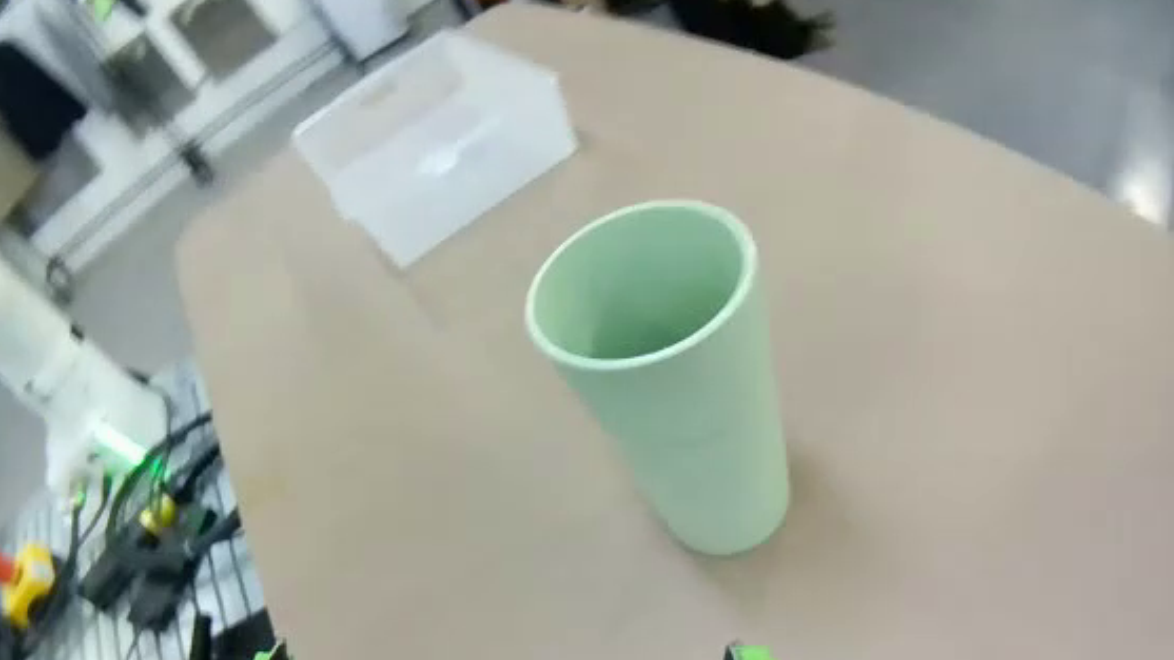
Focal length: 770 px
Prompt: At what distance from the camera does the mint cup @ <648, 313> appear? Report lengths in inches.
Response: Approx. 13.0 inches.

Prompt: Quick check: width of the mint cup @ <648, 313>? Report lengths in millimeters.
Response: Approx. 73 millimeters.

